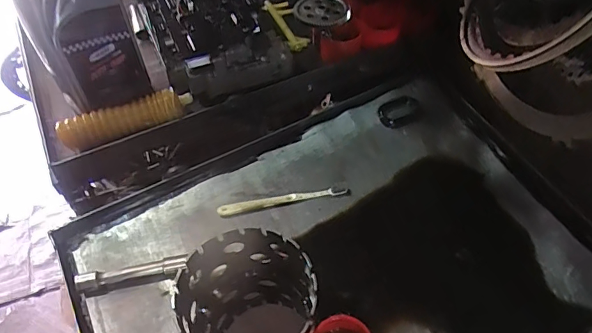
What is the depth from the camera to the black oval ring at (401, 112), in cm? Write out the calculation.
Opposite edges: (379, 120), (419, 103)
Real size parallel to the image plane ≈ 6.7 cm
Size in the image = √((419 − 379)² + (120 − 103)²) = 43 px
Focal length ≈ 460 px
Depth = focal length × real size ÷ size in the image = 460 × 6.7 ÷ 43 = 71.7 cm
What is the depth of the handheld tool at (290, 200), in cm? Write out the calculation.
Opposite edges: (217, 213), (348, 188)
Real size parallel to the image plane ≈ 18.8 cm
Size in the image = √((348 − 217)² + (213 − 188)²) = 133 px
Depth = focal length × real size ÷ size in the image = 460 × 18.8 ÷ 133 = 65.0 cm
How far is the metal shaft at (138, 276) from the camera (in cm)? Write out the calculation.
Opposite edges: (75, 286), (186, 264)
Real size parallel to the image plane ≈ 14.4 cm
Size in the image = √((186 − 75)² + (286 − 264)²) = 113 px
Depth = focal length × real size ÷ size in the image = 460 × 14.4 ÷ 113 = 58.6 cm
